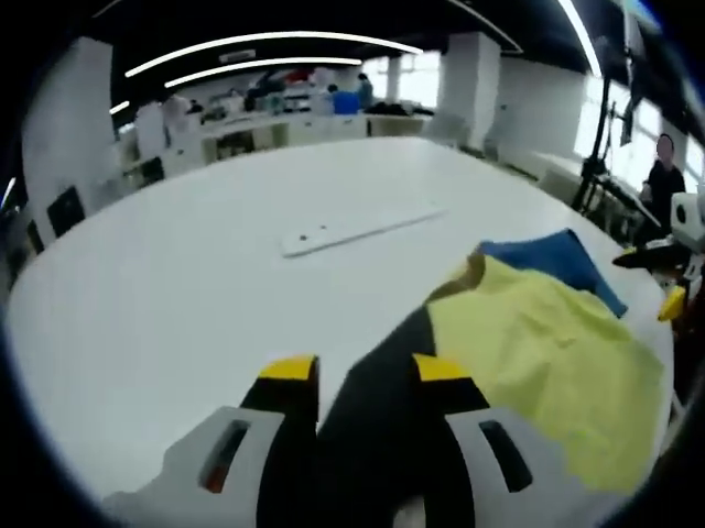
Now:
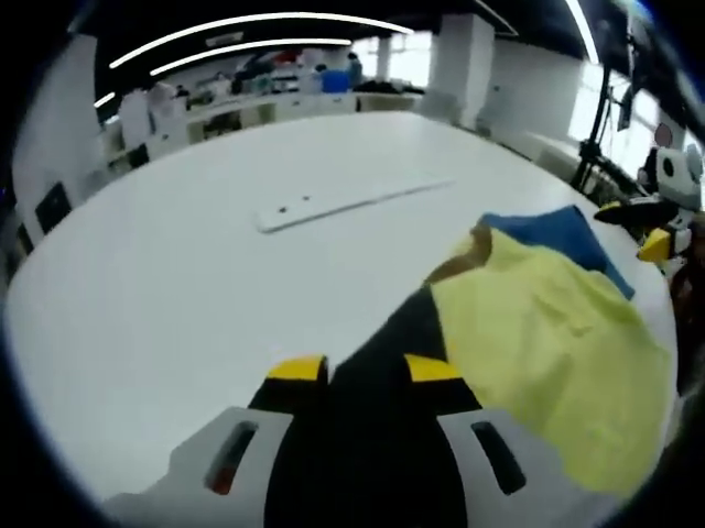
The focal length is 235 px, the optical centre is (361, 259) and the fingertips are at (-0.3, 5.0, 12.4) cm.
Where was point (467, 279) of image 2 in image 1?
[459, 300]
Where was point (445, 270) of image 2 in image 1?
[442, 291]
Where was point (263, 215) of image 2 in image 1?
[284, 241]
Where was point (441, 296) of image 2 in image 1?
[436, 314]
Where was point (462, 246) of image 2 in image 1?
[457, 271]
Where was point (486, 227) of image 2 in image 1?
[481, 254]
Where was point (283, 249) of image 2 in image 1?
[299, 274]
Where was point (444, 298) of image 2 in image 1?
[438, 316]
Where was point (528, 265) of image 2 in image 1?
[518, 287]
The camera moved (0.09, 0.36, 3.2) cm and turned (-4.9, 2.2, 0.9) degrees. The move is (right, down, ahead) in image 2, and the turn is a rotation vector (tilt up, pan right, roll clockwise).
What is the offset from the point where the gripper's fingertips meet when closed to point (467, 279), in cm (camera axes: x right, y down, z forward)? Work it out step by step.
Match in image 1: (459, 300)
Lens distortion: small
Corrected for the turn = (459, 300) rotated by (4.9, -2.2, -0.9) degrees = (448, 278)
Disparity in x = 448 - 467 = -19 px
Pixels from centre = 448 - 361 = 87 px
Depth = (focal length · move right - pixels from centre · move ahead) / disparity = (235 · 0.09 - 87 · 3.2) / (-19) = (21.15 - 278.4) / (-19) = -257.25 / (-19) = 13.5 cm
Right of the camera ≈ 6.6 cm
Down from the camera ≈ 1.3 cm
Offset = (right, down, depth) - fingertips = (6.6, 1.3, 13.5) - (-0.3, 5.0, 12.4) = (6.9, -3.7, 1.1) cm
Would closing now pinch that exact spot? no
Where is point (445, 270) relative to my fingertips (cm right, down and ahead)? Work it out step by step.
Match in image 1: (442, 291)
Lens distortion: small
Corrected for the turn = (442, 291) rotated by (4.9, -2.2, -0.9) degrees = (432, 269)
Disparity in x = 432 - 445 = -13 px
Pixels from centre = 432 - 361 = 71 px
Depth = (focal length · move right - pixels from centre · move ahead) / disparity = (235 · 0.09 - 71 · 3.2) / (-13) = (21.15 - 227.2) / (-13) = -206.05 / (-13) = 15.9 cm
Right of the camera ≈ 5.9 cm
Down from the camera ≈ 0.7 cm
Offset = (right, down, depth) - fingertips = (5.9, 0.7, 15.9) - (-0.3, 5.0, 12.4) = (6.2, -4.3, 3.5) cm
Would closing now pinch that exact spot? no
